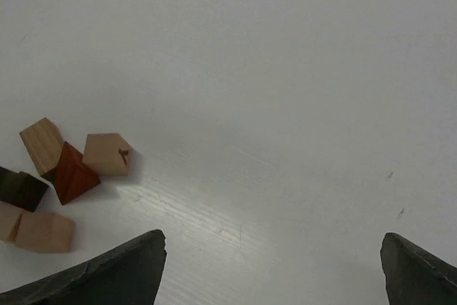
To line the tan block at pixel (44, 232) up with the gripper, the robot's other arm would have to move it in this image to the right.
To line up with the reddish-brown block at pixel (75, 179), the gripper should sidestep left.
